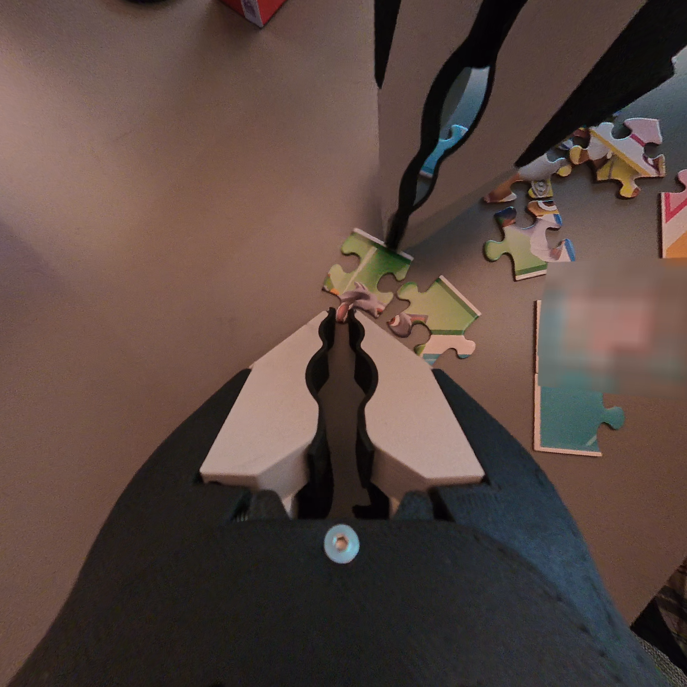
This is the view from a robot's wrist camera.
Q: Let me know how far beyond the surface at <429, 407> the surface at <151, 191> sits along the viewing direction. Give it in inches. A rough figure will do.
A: around 3 inches
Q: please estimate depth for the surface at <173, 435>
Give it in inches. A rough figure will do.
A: around 3 inches
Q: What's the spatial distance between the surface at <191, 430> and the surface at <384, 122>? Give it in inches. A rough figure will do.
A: around 5 inches
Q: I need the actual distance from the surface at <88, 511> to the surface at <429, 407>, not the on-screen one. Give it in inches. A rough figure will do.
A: around 7 inches
